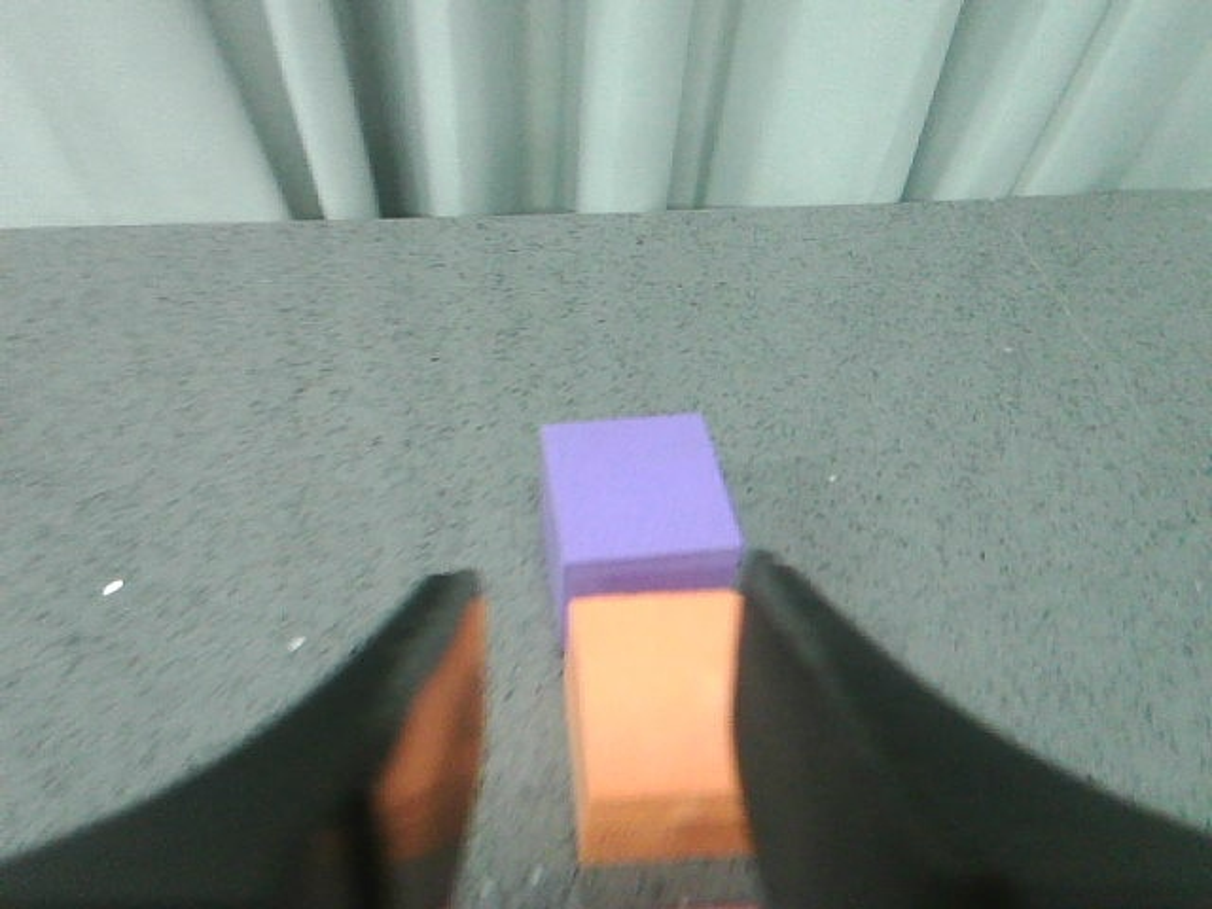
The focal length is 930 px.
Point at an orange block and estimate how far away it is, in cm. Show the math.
Position in the image: (650, 658)
Edges: (650, 593), (662, 861)
Size in the image = √((662 − 650)² + (861 − 593)²) = 268 px
Actual size ≈ 8.0 cm
Distance from the camera = focal length × actual size ÷ size in the image = 930 × 8.0 ÷ 268 = 27.8 cm
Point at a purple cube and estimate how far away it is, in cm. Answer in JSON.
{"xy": [637, 510], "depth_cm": 31.3}
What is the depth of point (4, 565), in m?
0.35
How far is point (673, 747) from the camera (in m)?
0.26
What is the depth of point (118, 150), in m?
0.46
